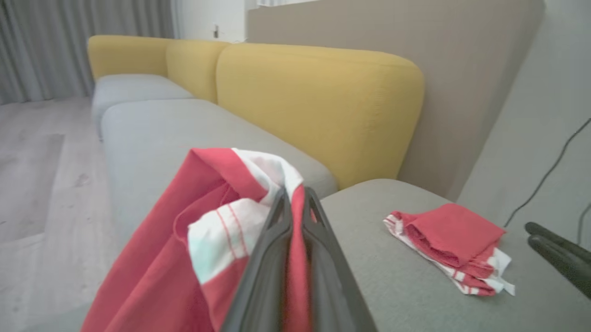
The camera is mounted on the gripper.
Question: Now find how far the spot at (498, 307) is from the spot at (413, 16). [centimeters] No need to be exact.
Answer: 87 centimeters

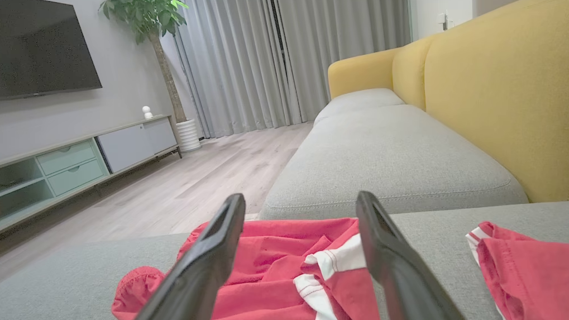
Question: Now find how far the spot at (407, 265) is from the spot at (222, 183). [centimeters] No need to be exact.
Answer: 194 centimeters

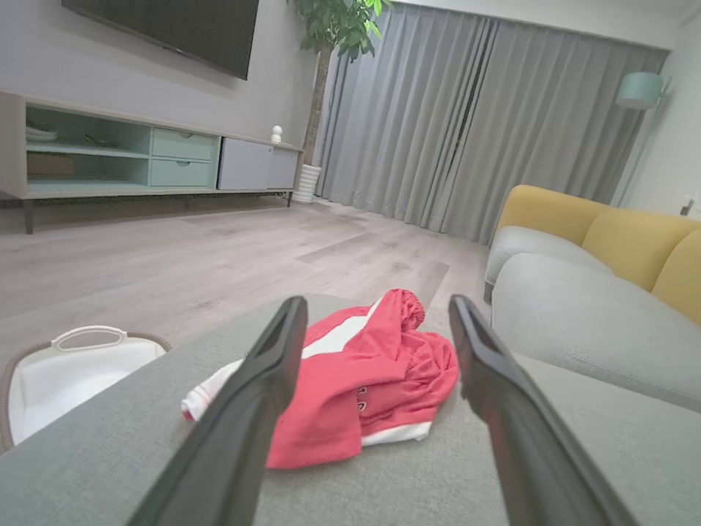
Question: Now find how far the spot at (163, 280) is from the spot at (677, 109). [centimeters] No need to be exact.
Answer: 337 centimeters

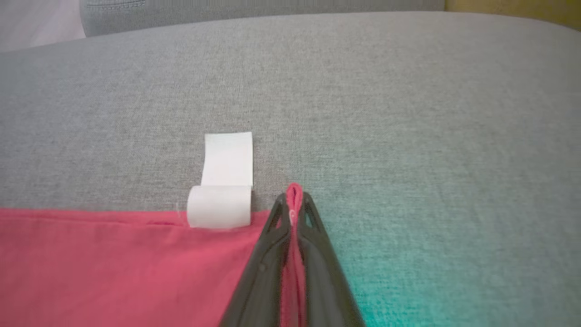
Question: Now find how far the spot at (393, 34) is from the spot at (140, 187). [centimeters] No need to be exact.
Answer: 21 centimeters

